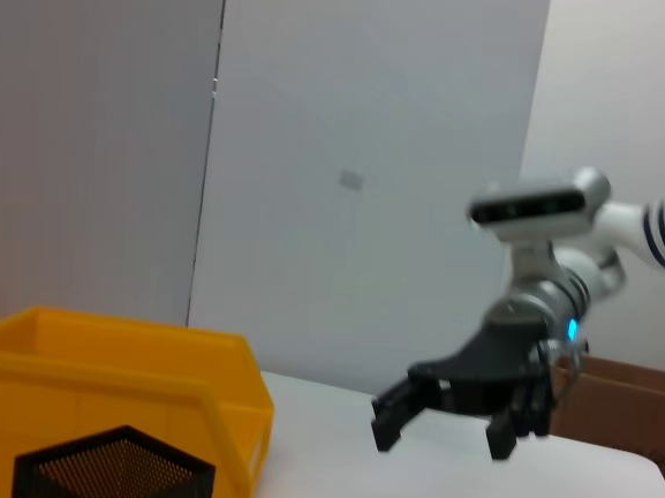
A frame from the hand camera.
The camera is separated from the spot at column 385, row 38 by 0.854 m.
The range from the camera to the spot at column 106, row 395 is 0.465 m.
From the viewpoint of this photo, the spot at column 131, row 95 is 0.728 m away.
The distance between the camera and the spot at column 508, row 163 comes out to 0.841 m.
